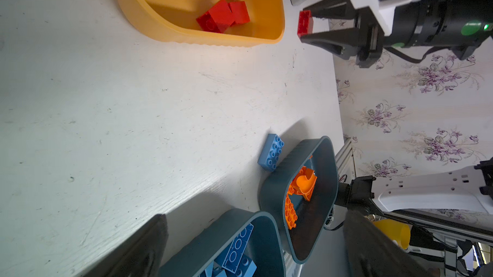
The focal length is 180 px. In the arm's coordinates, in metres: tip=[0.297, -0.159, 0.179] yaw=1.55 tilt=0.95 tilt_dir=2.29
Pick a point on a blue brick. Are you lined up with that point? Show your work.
Blue brick: pixel (271, 151)
Going straight down, the gripper lands at: (149, 178)
Gap right in the picture ≈ 0.204 m
Gap up in the picture ≈ 0.021 m
Picture right, in the arm's axes = (cos(yaw), sin(yaw)) = (cos(1.55), sin(1.55)) = (0.021, 1.000)
Picture up, in the arm's axes = (-sin(yaw), cos(yaw)) = (-1.000, 0.021)
Move = gap right * picture right + gap up * picture up = 0.204 * (0.021, 1.000) + 0.021 * (-1.000, 0.021) = (-0.017, 0.204) m
Target = tip + move = (0.297, -0.159) + (-0.017, 0.204) = (0.280, 0.045) m
Distance to move = sqrt((-0.017)^2 + 0.204^2) = 0.205 m
Lined up (within 0.02 m)? 0.205 >= 0.02, so no
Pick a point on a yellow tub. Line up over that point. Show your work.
Yellow tub: pixel (162, 4)
Going straight down, the gripper lands at: (149, 178)
Gap right in the picture ≈ -0.001 m
Gap up in the picture ≈ 0.199 m
Picture right, in the arm's axes = (cos(yaw), sin(yaw)) = (cos(1.55), sin(1.55)) = (0.021, 1.000)
Picture up, in the arm's axes = (-sin(yaw), cos(yaw)) = (-1.000, 0.021)
Move = gap right * picture right + gap up * picture up = -0.001 * (0.021, 1.000) + 0.199 * (-1.000, 0.021) = (-0.199, 0.003) m
Target = tip + move = (0.297, -0.159) + (-0.199, 0.003) = (0.098, -0.156) m
Distance to move = sqrt((-0.199)^2 + 0.003^2) = 0.199 m
Lined up already (within 0.02 m)? 0.199 >= 0.02, so no
